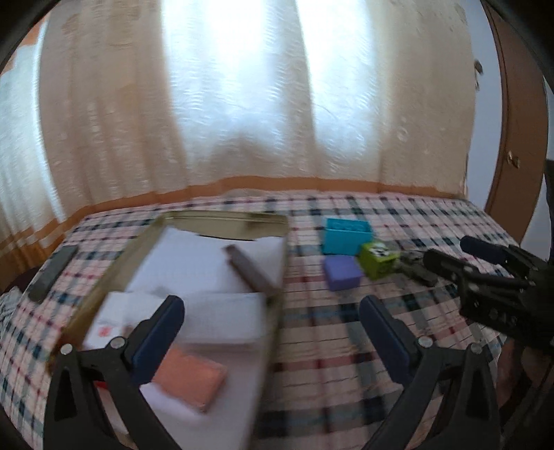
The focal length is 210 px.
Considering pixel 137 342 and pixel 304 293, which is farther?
pixel 304 293

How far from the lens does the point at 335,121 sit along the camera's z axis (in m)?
0.353

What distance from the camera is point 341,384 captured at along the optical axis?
140 mm

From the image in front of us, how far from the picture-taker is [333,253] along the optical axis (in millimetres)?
279

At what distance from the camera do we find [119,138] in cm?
34.1

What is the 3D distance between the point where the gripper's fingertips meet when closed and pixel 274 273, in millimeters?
113

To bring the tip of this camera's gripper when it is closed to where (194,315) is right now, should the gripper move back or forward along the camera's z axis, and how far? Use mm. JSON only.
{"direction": "forward", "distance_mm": 50}

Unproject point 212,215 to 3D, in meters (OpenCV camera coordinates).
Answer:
(-0.084, -0.031, 0.297)

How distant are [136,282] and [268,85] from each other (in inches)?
15.12

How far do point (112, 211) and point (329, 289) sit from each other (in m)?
0.535

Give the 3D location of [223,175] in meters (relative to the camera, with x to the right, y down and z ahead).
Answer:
(-0.103, -0.133, 0.438)

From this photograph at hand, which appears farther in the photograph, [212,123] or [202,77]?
[212,123]

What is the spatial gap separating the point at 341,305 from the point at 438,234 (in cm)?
27.3

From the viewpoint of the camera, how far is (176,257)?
0.888ft

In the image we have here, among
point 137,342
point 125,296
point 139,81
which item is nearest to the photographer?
point 137,342

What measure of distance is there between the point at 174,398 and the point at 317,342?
13.9cm

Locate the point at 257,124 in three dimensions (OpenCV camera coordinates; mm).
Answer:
(-26, -220, 373)

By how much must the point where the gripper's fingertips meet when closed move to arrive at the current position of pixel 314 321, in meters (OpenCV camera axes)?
(0.044, 0.050, 0.068)

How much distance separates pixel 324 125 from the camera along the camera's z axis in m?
0.362

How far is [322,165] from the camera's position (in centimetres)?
42.0

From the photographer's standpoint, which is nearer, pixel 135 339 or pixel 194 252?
pixel 135 339

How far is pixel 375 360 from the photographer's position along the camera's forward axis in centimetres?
15.4

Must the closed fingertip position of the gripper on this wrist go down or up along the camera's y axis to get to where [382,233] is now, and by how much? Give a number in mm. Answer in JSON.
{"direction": "up", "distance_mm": 41}

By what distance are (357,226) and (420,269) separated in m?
0.104

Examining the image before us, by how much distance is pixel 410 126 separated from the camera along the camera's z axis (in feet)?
1.127

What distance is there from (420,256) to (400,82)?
362 millimetres

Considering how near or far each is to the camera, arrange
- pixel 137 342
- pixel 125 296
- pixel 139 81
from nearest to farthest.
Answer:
1. pixel 137 342
2. pixel 125 296
3. pixel 139 81
